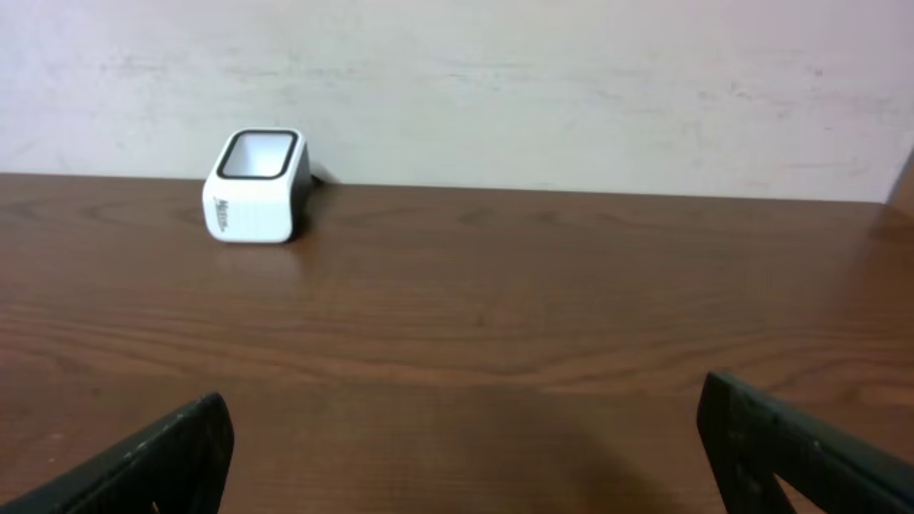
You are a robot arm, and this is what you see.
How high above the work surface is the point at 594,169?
Its height is 0.035 meters.
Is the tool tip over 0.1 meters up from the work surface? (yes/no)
Yes.
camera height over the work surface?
It's 0.246 meters up.
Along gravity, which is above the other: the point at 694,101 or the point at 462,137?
The point at 694,101 is higher.
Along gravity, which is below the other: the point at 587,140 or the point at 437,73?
The point at 587,140 is lower.
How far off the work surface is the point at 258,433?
It's 0.000 meters up.
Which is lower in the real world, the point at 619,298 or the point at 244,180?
The point at 619,298 is lower.
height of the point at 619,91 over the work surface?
It's 0.133 meters up.
